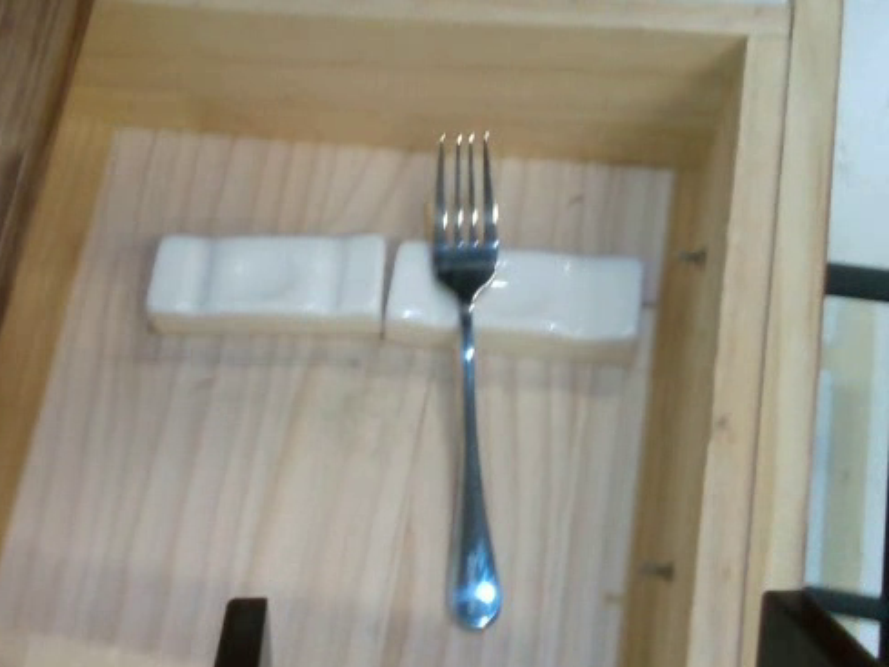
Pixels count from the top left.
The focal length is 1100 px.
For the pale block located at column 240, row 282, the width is 4.3 cm.
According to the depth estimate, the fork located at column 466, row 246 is 46.0 cm from the camera.
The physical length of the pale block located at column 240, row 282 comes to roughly 10.2 cm.
